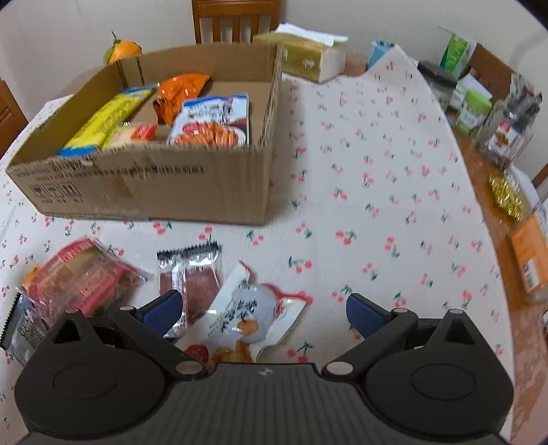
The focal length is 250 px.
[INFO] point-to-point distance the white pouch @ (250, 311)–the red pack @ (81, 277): 5 in
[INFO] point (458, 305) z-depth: 6 in
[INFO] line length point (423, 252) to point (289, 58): 13 in
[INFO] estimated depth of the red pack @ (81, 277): 6 in
